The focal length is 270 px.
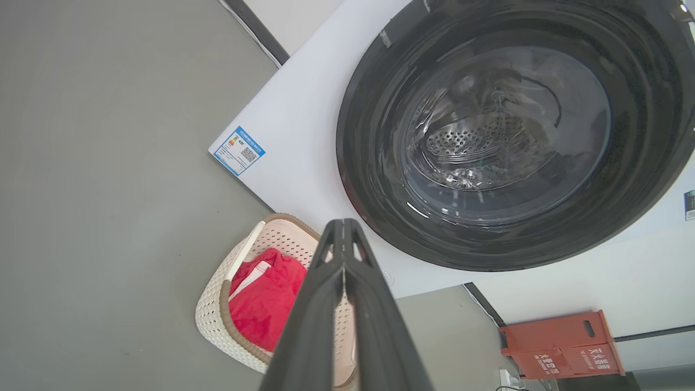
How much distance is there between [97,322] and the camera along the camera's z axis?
0.34 meters

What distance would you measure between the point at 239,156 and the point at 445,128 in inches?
16.05

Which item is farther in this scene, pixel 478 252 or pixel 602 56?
pixel 478 252

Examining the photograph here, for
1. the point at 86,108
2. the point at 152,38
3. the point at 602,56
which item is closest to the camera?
the point at 602,56

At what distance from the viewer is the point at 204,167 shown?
563 mm

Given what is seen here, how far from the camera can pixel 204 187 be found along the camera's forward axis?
0.54 m

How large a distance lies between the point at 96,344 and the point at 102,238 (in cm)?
14.4

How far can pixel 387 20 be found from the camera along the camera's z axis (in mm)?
349

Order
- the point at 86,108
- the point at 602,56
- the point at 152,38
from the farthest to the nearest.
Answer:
the point at 152,38 > the point at 86,108 > the point at 602,56

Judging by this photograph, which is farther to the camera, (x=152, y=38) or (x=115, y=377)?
(x=152, y=38)

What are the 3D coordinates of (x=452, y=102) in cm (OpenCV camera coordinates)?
(17.1, -13.6, 42.0)

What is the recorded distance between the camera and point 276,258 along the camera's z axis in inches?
20.39

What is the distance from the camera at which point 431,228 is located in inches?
20.30

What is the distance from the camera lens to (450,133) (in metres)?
0.46

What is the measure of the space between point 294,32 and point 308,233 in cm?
76.3

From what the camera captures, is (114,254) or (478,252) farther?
(478,252)

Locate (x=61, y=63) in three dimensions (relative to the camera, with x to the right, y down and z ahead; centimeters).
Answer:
(-49.9, -21.8, 43.8)

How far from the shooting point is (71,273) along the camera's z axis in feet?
1.11

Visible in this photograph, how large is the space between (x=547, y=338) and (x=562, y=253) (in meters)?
1.15

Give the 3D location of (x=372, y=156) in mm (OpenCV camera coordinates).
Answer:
(48, -54, 460)

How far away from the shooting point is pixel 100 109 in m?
0.46

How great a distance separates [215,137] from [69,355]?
0.45 meters

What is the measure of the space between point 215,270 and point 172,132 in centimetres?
29.7
